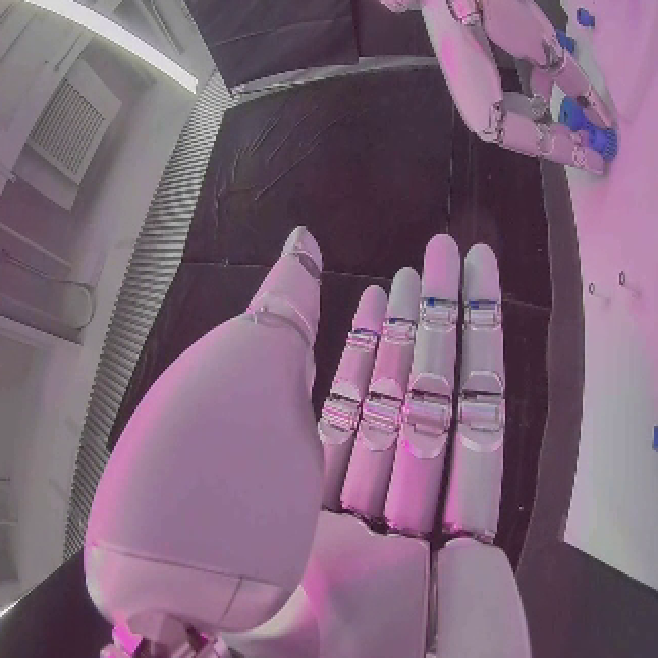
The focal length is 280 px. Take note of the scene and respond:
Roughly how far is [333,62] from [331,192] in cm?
62.8

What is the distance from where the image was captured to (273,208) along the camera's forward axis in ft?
3.104

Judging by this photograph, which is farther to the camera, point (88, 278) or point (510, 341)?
point (88, 278)

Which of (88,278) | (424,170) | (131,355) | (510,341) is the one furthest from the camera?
(88,278)

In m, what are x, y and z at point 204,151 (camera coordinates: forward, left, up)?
(1.206, 0.604, 0.736)

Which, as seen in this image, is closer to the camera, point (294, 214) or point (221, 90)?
point (294, 214)

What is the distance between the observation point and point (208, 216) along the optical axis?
1048mm

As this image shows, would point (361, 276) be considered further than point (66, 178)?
No

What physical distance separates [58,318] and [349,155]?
1.844 metres

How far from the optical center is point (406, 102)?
910 mm

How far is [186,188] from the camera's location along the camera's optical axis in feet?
3.849

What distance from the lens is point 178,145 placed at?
4.356 feet

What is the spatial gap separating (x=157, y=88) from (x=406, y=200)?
2214mm

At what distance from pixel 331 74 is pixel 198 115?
0.838 meters

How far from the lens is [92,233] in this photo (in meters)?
1.376

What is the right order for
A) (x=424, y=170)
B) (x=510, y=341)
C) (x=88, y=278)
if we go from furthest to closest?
1. (x=88, y=278)
2. (x=424, y=170)
3. (x=510, y=341)

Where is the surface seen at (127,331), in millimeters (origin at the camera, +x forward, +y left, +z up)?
(1071, 941, 4)

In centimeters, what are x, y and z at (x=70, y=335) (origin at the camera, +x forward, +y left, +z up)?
(118.7, 154.5, -0.5)

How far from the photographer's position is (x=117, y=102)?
4.802 feet

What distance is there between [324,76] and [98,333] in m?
1.545

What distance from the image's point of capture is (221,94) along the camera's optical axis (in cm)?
132.9

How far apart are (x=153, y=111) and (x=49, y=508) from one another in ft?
7.751

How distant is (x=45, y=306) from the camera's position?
3.728 feet
